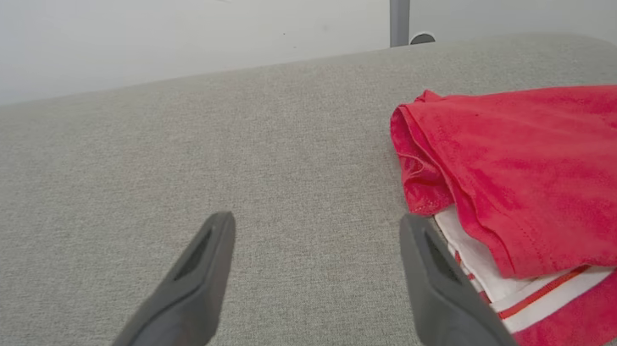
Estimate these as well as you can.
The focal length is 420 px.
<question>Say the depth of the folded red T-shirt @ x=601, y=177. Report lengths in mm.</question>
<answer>232 millimeters.</answer>
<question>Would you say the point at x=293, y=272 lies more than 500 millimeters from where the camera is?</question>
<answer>No.</answer>
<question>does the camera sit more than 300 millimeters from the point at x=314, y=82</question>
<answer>Yes.</answer>
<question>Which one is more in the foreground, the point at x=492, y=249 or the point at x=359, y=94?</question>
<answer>The point at x=492, y=249.</answer>
